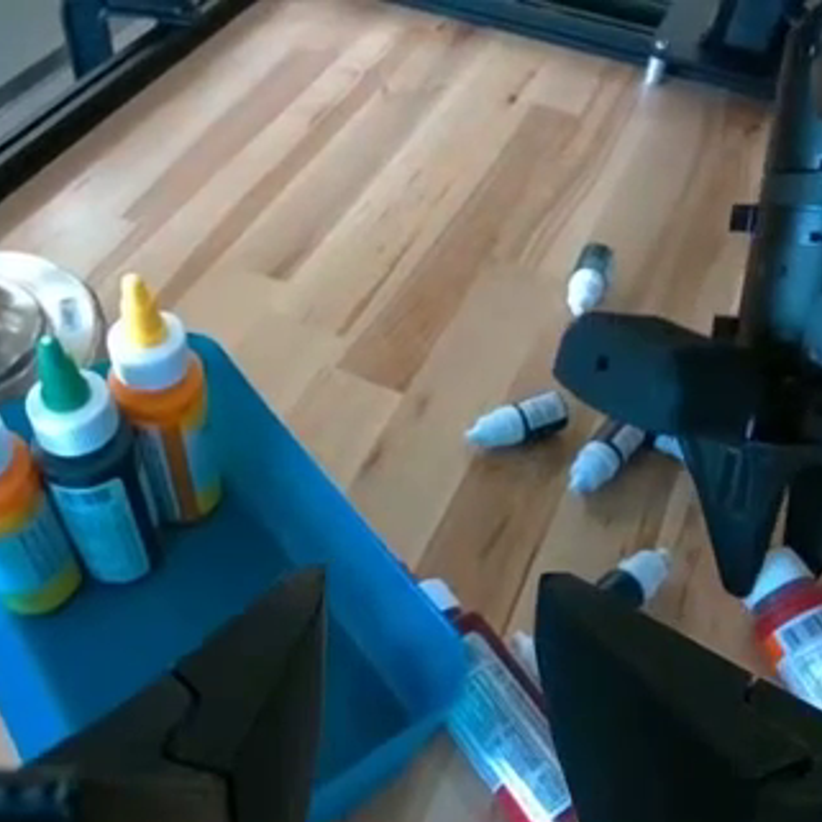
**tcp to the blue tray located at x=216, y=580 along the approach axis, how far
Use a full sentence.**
In the pointing direction, the distance still to close between the jaws and the blue tray located at x=216, y=580 is 0.188 m.

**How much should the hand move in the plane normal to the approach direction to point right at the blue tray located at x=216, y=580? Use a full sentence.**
The sideways and vertical offset from the gripper's axis to the blue tray located at x=216, y=580 is 0.070 m left and 0.094 m down.

